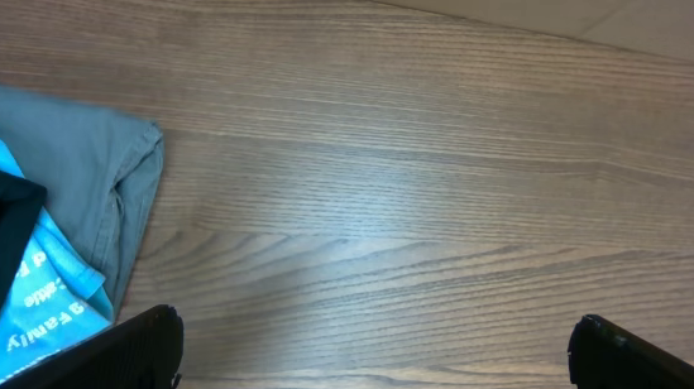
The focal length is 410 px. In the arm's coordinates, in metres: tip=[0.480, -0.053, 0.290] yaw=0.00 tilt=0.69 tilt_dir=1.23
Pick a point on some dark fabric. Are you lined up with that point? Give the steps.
Dark fabric: pixel (8, 197)
Spot straight below the gripper: (290, 279)
Offset right in the picture ≈ -0.171 m
Offset up in the picture ≈ 0.050 m
Picture right, in the arm's axes = (cos(yaw), sin(yaw)) = (cos(0.00), sin(0.00)) = (1.000, 0.000)
Picture up, in the arm's axes = (-sin(yaw), cos(yaw)) = (0.000, 1.000)
Move = offset right × picture right + offset up × picture up = -0.171 × (1.000, 0.000) + 0.050 × (0.000, 1.000) = (-0.171, 0.050) m
New position = tip + move = (0.480, -0.053) + (-0.171, 0.050) = (0.309, -0.003) m
Length of the move = √((-0.171)² + 0.050²) = 0.178 m
Lined up (within 0.02 m)? 0.178 ≥ 0.02, so no
